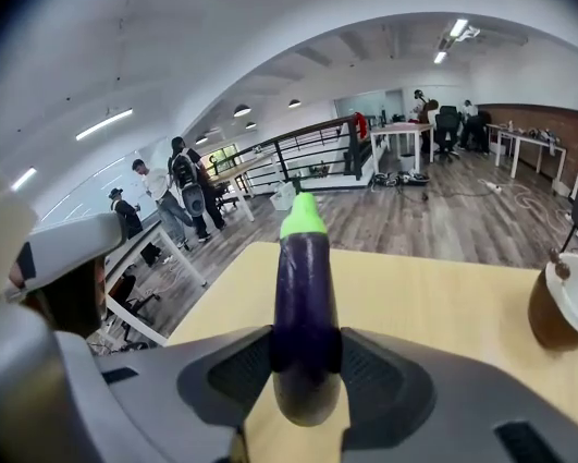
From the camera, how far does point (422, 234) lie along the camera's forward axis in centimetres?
113.6

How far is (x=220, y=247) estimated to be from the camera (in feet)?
7.371

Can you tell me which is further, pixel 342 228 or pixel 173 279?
pixel 173 279

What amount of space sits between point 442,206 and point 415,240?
737 millimetres

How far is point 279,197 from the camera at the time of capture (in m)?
2.437

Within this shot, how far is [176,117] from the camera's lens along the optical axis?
347.6 centimetres

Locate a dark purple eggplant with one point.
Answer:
(304, 304)

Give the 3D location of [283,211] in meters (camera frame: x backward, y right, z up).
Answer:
(-2.458, -0.083, 0.293)

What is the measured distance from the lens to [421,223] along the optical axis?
1238mm

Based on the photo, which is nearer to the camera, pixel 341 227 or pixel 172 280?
pixel 341 227

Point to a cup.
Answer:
[569,300]

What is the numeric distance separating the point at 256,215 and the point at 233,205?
54.08 inches

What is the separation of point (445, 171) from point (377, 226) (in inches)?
84.59

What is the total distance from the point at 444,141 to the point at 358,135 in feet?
6.976

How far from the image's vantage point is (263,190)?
3.674 metres

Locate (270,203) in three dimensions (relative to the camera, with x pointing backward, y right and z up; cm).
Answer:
(-298.7, -33.8, 51.4)

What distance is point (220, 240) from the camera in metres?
2.464

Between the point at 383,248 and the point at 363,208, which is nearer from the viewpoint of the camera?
the point at 383,248

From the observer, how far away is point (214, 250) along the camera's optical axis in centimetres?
226.3
